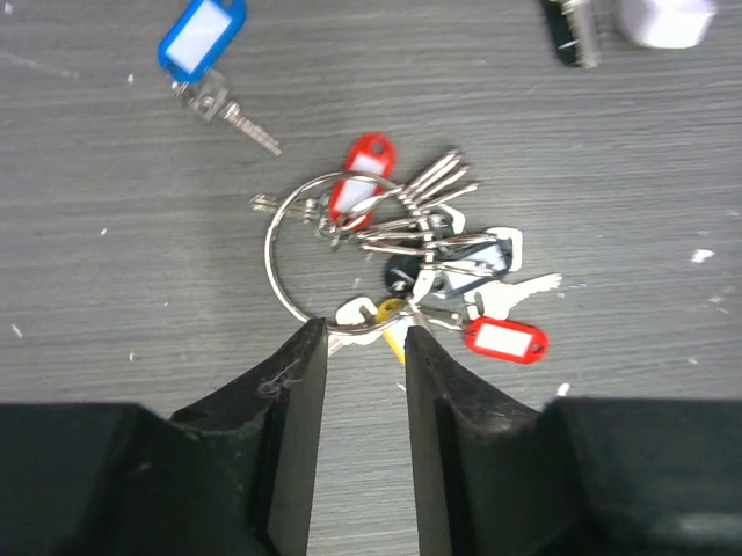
Query: Which is farther from the fingertips of the gripper in this image, the red tag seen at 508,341 or the blue-tagged key seen at 210,23?
Result: blue-tagged key
Query: As seen in the frame, on which horizontal side of the silver key seen at 210,101 are the fingertips?
Result: right
Query: On screen, relative to the silver key seen at 210,101, is the red tag up or down?
Result: down
Query: Along the gripper's pointing axis, does a displacement of 3 inches leave the fingertips short of the plane level with the silver key seen at 210,101? (Y/N)
Result: Y
